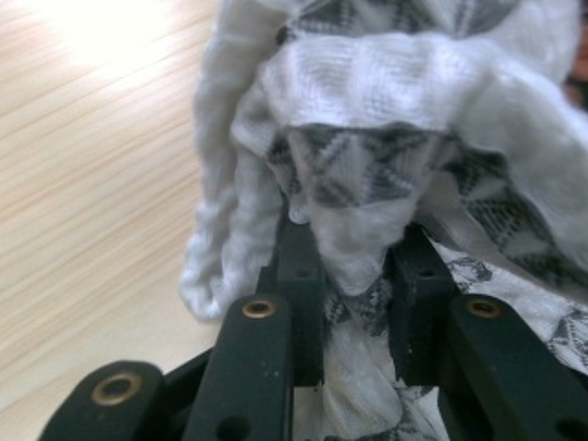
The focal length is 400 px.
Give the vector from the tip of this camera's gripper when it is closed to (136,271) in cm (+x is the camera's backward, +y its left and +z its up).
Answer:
(-2.5, 6.8, -1.0)

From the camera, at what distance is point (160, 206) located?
0.15m

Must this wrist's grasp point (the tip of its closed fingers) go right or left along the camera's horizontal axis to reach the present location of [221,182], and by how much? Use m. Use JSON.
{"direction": "left", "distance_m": 0.033}

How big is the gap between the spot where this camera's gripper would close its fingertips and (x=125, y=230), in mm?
82

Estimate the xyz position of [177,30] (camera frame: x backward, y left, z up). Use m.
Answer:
(-0.202, 0.058, 0.096)

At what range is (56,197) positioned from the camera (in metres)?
0.15

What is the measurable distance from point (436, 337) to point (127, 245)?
11.0 cm

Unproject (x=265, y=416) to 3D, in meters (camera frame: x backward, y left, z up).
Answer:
(-0.048, 0.003, -0.024)

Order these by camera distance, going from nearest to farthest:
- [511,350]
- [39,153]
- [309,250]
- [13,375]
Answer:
[511,350], [309,250], [13,375], [39,153]

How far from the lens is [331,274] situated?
8.6 centimetres

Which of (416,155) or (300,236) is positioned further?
(300,236)

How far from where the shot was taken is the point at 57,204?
5.87 inches

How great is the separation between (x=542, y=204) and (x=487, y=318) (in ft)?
0.07

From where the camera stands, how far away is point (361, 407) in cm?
8.3

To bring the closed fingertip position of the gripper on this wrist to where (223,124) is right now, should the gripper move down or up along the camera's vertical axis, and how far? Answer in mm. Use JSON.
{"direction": "up", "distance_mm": 30}

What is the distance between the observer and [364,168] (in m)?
0.07

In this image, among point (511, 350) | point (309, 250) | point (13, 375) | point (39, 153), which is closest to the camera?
point (511, 350)

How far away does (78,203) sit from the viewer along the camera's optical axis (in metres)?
0.15

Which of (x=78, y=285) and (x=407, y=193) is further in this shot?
(x=78, y=285)

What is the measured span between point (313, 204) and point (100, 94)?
0.466ft

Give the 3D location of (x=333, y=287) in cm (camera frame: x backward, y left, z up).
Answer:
(-8.7, -0.9, -1.5)

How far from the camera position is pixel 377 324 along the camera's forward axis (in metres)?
0.09

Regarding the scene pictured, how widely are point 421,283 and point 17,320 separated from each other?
12.5 cm

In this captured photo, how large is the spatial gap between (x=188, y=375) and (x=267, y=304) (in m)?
0.02

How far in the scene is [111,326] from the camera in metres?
0.13

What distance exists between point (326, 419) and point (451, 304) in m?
0.04

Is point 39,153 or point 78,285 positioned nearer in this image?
point 78,285
